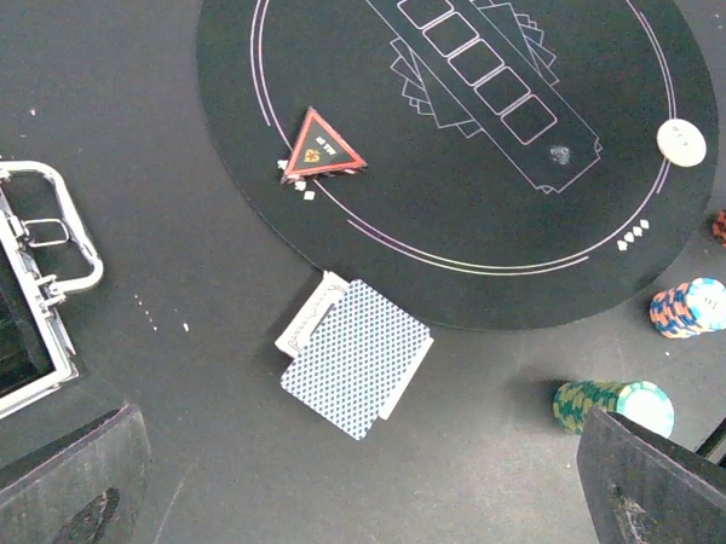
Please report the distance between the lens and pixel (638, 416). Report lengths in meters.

0.294 meters

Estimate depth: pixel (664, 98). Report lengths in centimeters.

45.3 centimeters

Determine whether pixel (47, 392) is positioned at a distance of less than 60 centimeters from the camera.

yes

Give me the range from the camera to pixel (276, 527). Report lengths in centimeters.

30.8 centimeters

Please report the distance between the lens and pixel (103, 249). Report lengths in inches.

13.2 inches

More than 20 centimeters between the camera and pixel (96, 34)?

yes

